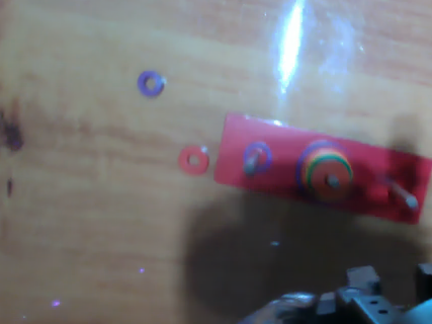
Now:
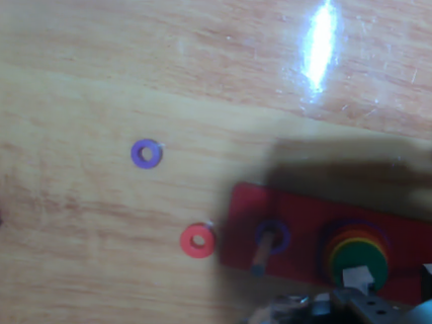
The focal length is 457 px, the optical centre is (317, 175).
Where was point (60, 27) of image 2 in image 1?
out of view
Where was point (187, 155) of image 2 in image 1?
[185, 86]
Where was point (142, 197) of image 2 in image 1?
[145, 122]
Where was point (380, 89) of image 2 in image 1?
[346, 34]
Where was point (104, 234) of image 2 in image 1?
[112, 154]
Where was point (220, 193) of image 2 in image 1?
[212, 120]
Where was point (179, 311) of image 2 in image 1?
[176, 222]
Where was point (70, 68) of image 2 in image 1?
[87, 10]
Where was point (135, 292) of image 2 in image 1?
[138, 205]
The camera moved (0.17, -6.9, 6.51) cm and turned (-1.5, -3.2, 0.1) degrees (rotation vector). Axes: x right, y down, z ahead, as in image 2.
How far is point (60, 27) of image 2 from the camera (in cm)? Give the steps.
Same point in image 1: out of view, so can't triangulate
Depth ≈ 30.1 cm
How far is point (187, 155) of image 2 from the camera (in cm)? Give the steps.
Same point in image 1: (185, 86)
Lens distortion: small
With the camera's turn undone = (185, 86) rotated by (1.5, 3.2, -0.1) degrees = (211, 75)
Parallax in y = 75 − 155 = -80 px
Pixels from centre = 75 − 175 = -100 px
Depth = (focal length × move down − pixels from centre × move ahead) / parallax = (457 × (-6.9) − (-100) × 6.51) / (-80) = (-3153.3 − (-651)) / (-80) = -2502.3 / (-80) = 31.3 cm
